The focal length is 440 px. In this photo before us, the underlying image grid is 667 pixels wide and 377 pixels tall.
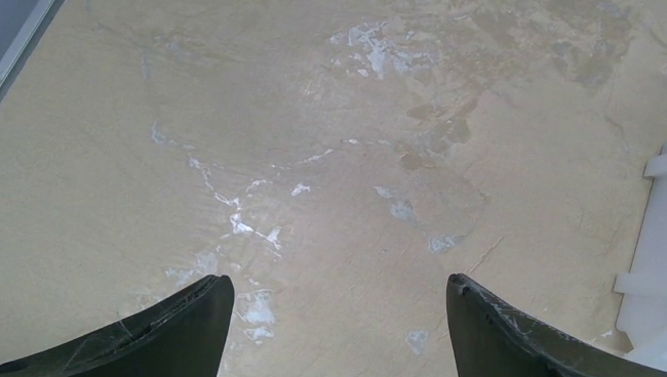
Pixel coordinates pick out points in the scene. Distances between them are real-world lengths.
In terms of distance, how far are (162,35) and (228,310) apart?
0.261m

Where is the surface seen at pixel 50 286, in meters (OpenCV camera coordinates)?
(-0.192, 0.067, 0.307)

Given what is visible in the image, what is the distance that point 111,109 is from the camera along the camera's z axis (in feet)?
1.073

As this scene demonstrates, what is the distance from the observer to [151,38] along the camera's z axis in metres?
0.336

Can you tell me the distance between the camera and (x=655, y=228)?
0.955 feet

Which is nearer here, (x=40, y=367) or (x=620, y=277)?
(x=40, y=367)

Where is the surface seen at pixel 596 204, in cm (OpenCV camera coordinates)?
(19.5, 1.2, 31.3)

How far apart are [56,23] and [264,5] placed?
0.495 feet

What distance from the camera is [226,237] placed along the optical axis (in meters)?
0.311

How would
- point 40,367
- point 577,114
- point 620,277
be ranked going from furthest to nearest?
point 577,114 > point 620,277 > point 40,367

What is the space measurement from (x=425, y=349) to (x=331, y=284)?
0.260 ft

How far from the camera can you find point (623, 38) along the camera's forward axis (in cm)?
33.3

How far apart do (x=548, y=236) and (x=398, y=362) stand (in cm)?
14.1

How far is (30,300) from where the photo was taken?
0.306 metres

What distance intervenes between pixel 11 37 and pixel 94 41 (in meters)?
0.060

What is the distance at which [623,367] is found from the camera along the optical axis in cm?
6.9

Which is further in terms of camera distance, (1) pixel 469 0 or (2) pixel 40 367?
(1) pixel 469 0

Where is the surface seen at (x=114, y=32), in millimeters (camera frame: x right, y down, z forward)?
(-160, -114, 336)

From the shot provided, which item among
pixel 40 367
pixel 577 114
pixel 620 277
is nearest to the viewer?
pixel 40 367

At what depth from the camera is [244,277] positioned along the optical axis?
0.307m

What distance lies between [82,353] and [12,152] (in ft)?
1.005

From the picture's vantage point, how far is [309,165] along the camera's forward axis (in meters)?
0.319
